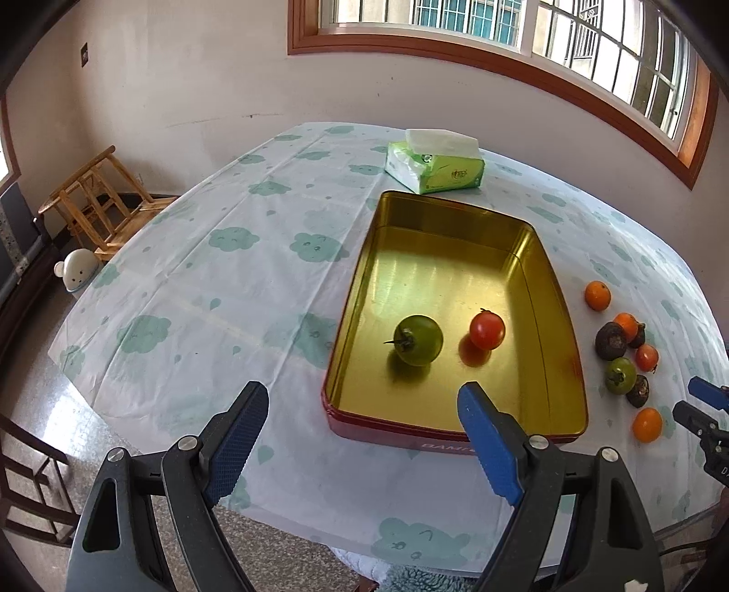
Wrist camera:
Tell me which of the spot at pixel (x=342, y=418) and the red tomato at (x=486, y=329) is more distant from the lens. Tell me briefly.
Answer:
The more distant is the red tomato at (x=486, y=329).
How far is the green tomato at (x=418, y=339) from where the picture was taken? Give it in centimeters. Roughly is fine. Tell me briefly.
Answer:
The depth is 19 centimeters.
Check whether the distance from the camera to the tissue pack at (x=435, y=169) exceeds 20 centimeters. Return a boolean.
Answer:
true
Is the spot at pixel (x=489, y=255) further away from the camera than the spot at pixel (x=292, y=432)? Return a boolean.
Answer:
true
How much distance separates the camera from the spot at pixel (x=510, y=357)? Give it in centimeters. Roughly is fine. Tell me briefly.
Answer:
Roughly 22 centimeters.
Which object, the spot at pixel (x=508, y=363) or the spot at pixel (x=357, y=433), has more distance to the camera? Tell me briefly.
Answer:
Farther: the spot at pixel (x=508, y=363)
What is the depth value of the spot at pixel (x=191, y=321)? Give it in centimeters. Roughly is fine. Tell me briefly.
Answer:
22 centimeters from the camera.
